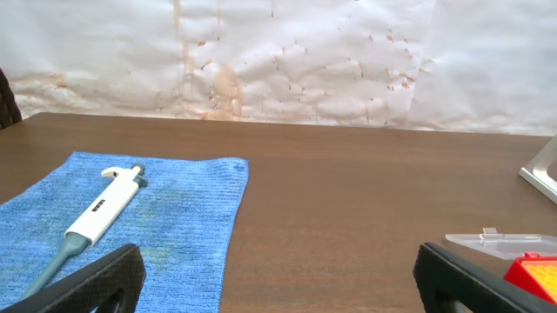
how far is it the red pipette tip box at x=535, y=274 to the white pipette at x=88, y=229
about 43.1 cm

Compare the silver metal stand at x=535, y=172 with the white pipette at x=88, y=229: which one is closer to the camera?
the white pipette

